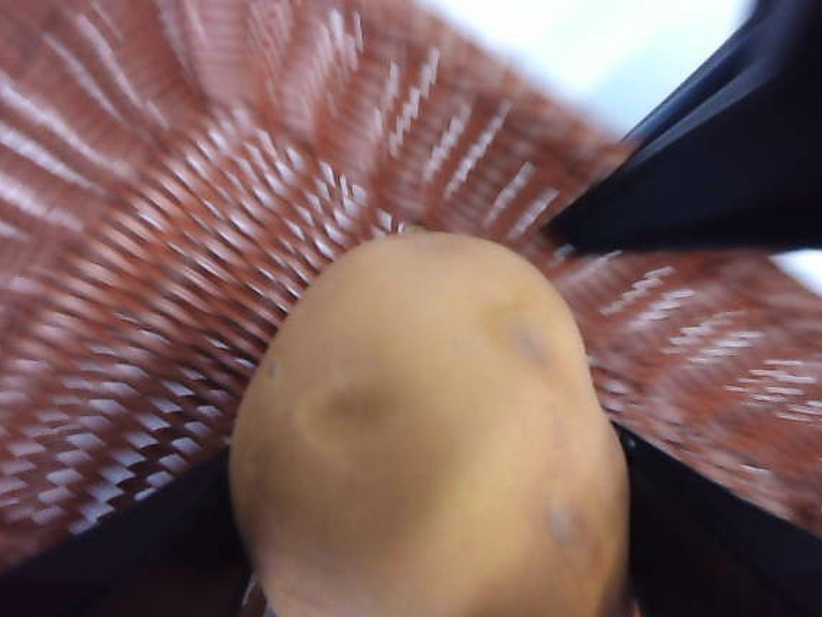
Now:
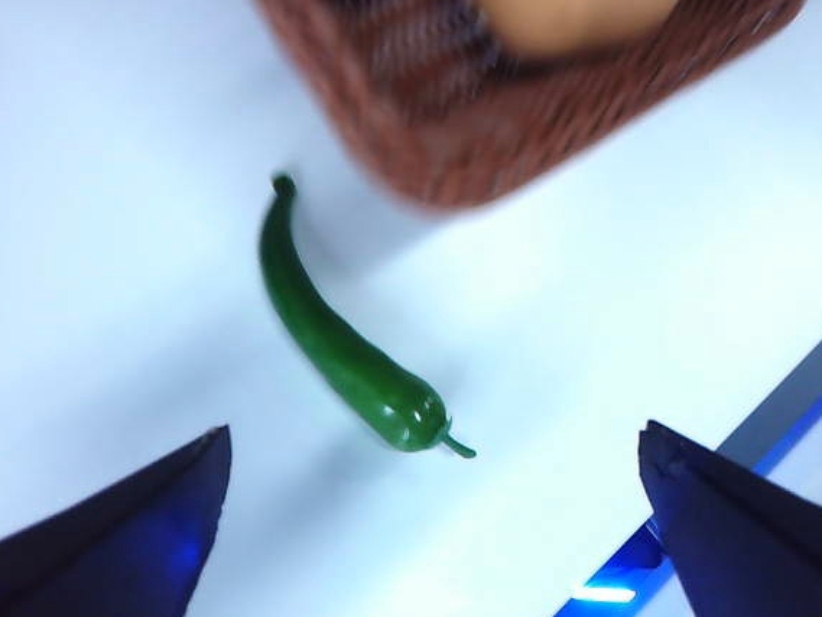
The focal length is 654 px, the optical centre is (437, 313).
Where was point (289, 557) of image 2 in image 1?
out of view
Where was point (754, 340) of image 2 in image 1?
out of view
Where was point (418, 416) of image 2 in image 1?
out of view
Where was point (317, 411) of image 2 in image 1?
out of view
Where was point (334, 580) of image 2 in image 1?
out of view
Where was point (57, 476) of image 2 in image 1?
out of view
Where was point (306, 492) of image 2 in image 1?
out of view
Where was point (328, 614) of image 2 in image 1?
out of view
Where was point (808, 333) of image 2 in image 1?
out of view
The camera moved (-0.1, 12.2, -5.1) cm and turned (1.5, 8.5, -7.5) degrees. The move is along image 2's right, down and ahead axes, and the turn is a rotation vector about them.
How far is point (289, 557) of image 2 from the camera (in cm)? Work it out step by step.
Same point in image 1: out of view, so can't triangulate
Estimated depth ~ 30.1 cm
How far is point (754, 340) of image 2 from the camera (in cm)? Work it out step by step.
Same point in image 1: out of view, so can't triangulate
Estimated depth ~ 35.7 cm
